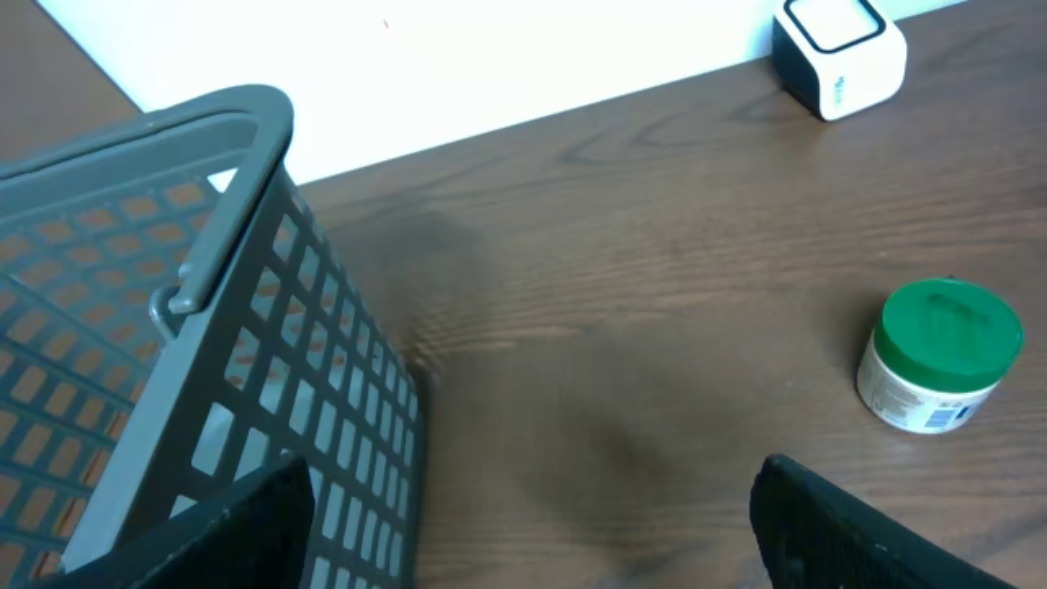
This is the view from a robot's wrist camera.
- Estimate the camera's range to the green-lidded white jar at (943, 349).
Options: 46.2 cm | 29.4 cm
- 29.4 cm
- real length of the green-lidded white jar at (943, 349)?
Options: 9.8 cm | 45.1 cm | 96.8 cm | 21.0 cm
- 9.8 cm
